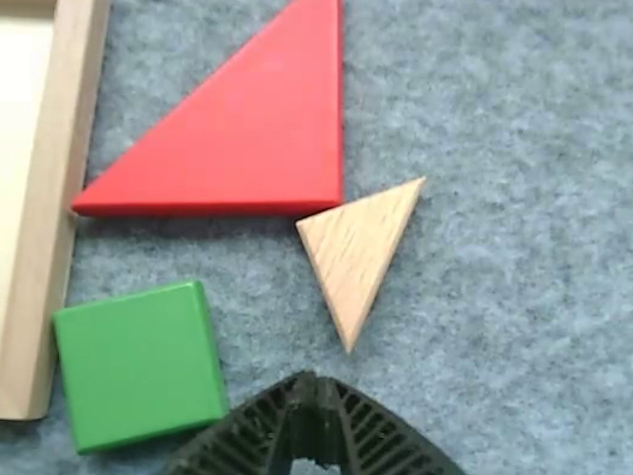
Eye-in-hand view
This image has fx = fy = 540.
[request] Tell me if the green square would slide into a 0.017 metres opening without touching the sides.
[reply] No.
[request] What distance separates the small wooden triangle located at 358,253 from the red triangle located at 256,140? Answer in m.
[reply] 0.039 metres.
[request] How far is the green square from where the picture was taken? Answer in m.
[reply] 0.128 metres.
